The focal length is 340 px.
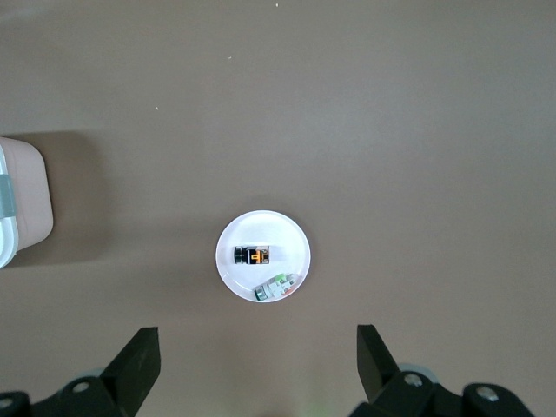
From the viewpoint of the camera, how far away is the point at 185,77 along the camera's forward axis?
0.63 m

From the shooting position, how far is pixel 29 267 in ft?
2.20

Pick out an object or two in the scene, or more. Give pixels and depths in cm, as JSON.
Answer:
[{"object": "small white plate", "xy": [231, 269], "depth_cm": 67.1}, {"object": "white lidded box", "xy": [23, 200], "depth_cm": 54.7}, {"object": "orange switch", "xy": [253, 254], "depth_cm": 64.8}]

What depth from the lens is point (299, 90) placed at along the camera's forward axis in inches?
25.18

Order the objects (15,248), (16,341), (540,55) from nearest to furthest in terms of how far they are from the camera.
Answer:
(15,248) < (540,55) < (16,341)

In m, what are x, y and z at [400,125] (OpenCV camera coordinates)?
(0.231, -0.164, 0.649)

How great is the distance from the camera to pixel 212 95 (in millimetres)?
638

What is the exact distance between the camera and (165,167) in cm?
65.2

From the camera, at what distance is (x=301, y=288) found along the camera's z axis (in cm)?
68.3

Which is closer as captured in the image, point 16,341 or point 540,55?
point 540,55

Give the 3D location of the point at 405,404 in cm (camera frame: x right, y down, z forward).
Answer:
(3.5, 5.4, 9.3)

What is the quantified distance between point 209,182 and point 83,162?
247 mm

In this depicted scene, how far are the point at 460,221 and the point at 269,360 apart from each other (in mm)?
481

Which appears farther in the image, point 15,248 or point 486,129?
point 486,129

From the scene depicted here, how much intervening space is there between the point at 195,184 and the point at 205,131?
0.10 m

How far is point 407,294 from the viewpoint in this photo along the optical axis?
0.69 m

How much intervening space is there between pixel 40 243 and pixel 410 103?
30.64 inches

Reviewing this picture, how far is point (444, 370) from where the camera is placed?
0.71 m
